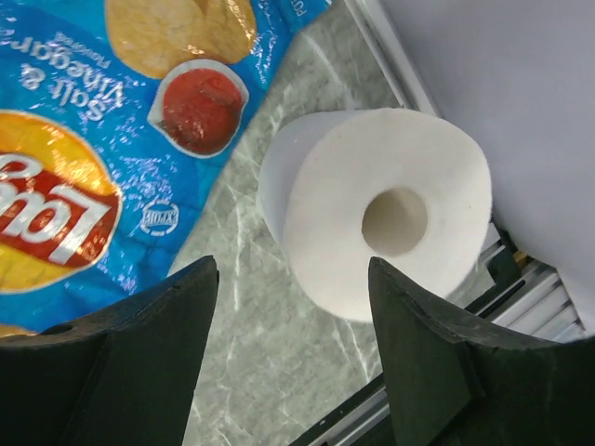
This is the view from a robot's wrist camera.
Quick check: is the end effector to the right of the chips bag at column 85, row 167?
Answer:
Yep.
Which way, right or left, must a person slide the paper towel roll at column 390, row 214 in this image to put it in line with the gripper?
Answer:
Left.
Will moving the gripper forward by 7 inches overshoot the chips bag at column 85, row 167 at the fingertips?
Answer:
Yep.
